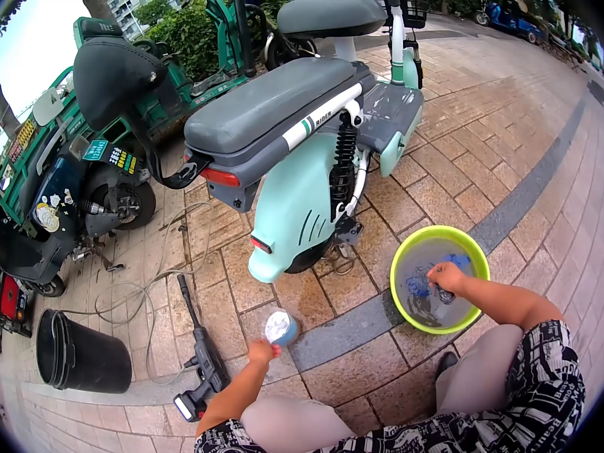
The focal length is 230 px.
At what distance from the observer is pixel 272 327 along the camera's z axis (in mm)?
665

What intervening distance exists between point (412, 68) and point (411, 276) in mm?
924

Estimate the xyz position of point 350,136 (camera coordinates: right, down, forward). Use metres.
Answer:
(0.100, -0.181, 0.439)

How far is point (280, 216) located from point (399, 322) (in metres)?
0.511

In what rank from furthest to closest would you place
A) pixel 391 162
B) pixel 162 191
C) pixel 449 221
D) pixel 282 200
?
pixel 162 191 → pixel 449 221 → pixel 391 162 → pixel 282 200

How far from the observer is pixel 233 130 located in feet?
0.836

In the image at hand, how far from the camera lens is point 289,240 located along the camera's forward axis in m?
0.496

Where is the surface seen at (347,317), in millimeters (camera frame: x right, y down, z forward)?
(148, 292, 696)

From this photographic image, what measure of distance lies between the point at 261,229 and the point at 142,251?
978mm

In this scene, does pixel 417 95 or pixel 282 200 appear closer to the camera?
pixel 282 200

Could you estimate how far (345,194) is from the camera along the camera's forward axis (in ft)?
1.729

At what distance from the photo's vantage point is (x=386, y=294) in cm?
70.6

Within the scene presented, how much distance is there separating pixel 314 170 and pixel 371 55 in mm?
2070

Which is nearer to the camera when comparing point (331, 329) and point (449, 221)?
point (331, 329)

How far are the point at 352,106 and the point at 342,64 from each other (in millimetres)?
89

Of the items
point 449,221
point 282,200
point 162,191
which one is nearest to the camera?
point 282,200

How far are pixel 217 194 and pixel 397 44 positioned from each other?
0.921 meters

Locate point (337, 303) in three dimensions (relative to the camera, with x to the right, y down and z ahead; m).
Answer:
(0.118, 0.249, 0.724)

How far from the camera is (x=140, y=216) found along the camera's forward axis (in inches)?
43.01

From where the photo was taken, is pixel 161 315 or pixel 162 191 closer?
pixel 161 315

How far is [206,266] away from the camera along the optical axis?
916 millimetres

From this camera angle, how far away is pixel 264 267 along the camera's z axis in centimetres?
52.3

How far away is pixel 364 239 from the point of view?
2.665ft
